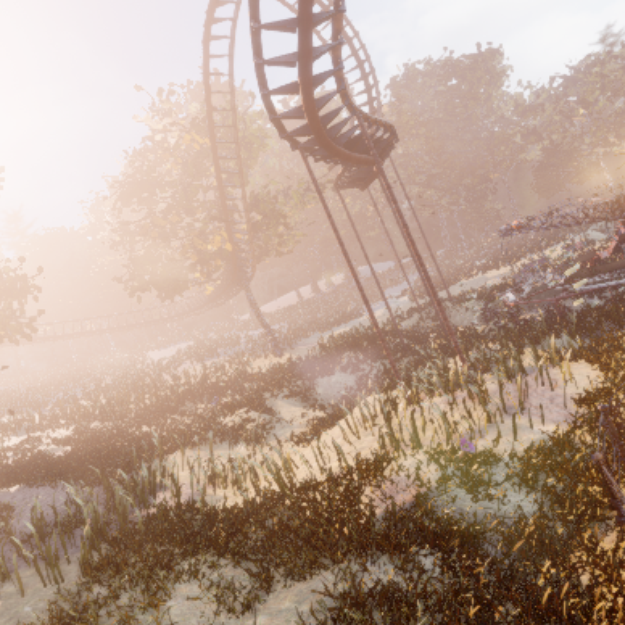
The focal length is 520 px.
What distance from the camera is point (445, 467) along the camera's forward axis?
10931 mm

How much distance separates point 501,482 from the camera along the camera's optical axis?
10.5 metres

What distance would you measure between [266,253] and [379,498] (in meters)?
32.8

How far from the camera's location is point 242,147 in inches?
1491

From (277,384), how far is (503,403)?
13194mm

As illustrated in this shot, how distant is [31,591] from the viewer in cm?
978

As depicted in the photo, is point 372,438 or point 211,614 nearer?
point 211,614

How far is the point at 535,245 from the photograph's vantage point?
4783 cm

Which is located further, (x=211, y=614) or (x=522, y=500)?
(x=522, y=500)

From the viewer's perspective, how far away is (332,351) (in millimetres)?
27974

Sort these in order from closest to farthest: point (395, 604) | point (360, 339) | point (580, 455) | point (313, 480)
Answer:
1. point (395, 604)
2. point (580, 455)
3. point (313, 480)
4. point (360, 339)

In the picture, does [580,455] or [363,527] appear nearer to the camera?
[363,527]

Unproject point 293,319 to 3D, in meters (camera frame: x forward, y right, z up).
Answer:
(61.42, -2.70, -0.91)

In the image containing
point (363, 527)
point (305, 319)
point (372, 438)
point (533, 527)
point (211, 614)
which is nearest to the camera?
point (211, 614)

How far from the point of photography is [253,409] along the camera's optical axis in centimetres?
2273

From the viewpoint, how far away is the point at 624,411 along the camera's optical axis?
12466 millimetres

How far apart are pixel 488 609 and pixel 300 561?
11.9 feet

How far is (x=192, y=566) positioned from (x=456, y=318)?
24.7m

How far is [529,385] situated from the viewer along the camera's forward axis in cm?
1581

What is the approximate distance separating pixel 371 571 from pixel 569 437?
590 cm

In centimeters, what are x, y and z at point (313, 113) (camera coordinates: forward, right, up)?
(1433, -10, 546)

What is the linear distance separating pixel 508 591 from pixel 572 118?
88897mm

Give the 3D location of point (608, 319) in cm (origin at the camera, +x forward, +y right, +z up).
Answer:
(1969, 1002, -27)
